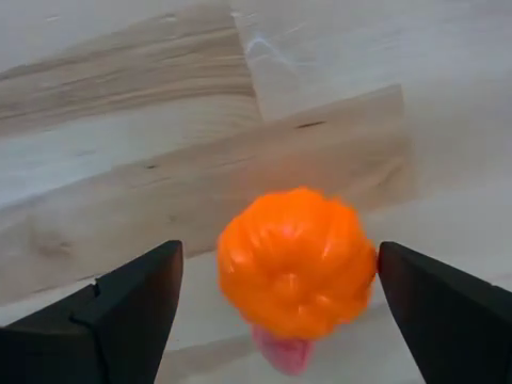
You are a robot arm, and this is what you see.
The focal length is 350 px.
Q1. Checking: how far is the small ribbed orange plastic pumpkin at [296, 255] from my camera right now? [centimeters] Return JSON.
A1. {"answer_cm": 9.6}

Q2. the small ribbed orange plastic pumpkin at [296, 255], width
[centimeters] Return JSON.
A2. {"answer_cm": 4.7}

